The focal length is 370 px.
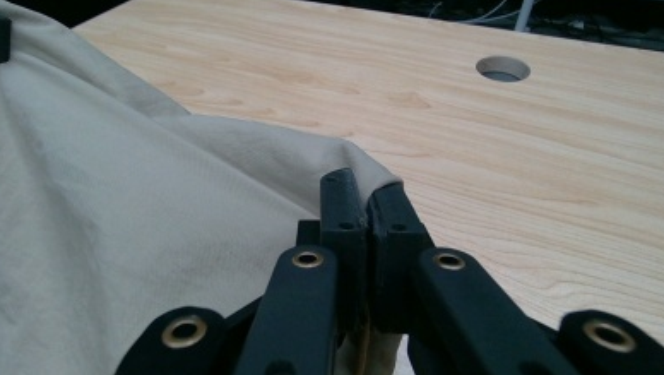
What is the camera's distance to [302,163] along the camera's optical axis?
14.9 centimetres

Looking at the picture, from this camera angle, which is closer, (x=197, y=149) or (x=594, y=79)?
(x=197, y=149)

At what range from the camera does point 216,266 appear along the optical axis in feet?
0.456

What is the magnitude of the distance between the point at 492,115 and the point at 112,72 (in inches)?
11.11

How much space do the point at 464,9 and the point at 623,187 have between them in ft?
6.187

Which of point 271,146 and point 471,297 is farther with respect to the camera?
point 271,146

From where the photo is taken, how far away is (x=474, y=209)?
249 millimetres

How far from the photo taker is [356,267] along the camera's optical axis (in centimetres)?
7.9

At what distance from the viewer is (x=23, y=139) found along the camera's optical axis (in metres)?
0.182

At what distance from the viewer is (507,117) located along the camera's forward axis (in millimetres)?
314

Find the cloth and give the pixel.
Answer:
(118, 216)

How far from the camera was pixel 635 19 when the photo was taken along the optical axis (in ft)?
5.639

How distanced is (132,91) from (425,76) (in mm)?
265

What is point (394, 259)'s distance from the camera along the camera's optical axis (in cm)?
7.9

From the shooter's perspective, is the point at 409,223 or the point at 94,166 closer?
the point at 409,223

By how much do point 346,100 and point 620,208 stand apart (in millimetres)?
223

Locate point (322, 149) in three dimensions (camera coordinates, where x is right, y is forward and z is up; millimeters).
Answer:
(-4, 145, 15)

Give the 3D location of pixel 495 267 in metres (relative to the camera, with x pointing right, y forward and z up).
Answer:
(0.096, 0.218, -0.047)
